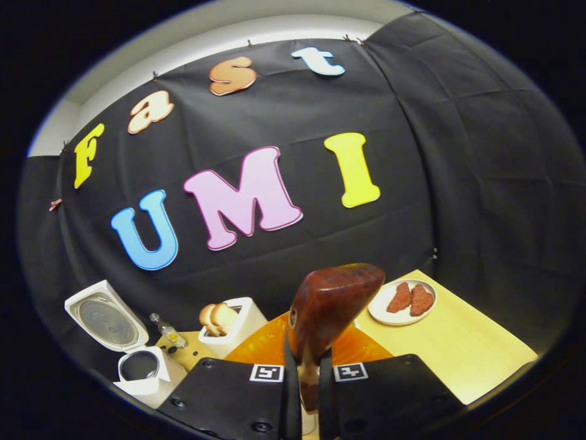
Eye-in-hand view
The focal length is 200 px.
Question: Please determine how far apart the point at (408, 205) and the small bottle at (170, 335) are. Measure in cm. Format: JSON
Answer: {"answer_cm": 107.3}

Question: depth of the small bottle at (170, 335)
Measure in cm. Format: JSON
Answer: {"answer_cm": 47.0}

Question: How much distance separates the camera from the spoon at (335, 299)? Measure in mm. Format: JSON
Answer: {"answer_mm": 61}

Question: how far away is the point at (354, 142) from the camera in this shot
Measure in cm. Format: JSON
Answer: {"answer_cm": 65.1}

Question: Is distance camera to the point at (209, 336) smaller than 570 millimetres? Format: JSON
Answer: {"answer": true}

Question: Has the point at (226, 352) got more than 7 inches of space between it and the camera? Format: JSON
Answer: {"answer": true}

